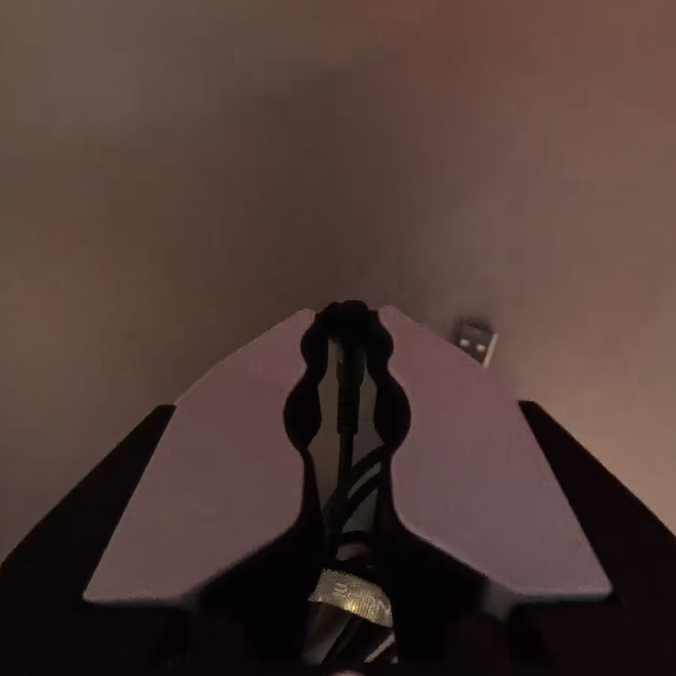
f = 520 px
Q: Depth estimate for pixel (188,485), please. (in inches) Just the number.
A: 3.1
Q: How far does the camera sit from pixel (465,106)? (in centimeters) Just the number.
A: 17.8
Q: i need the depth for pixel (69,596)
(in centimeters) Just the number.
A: 6.5
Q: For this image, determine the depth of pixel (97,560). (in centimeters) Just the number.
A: 6.9
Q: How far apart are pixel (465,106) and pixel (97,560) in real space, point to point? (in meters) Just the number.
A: 0.172
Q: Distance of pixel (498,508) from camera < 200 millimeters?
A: yes
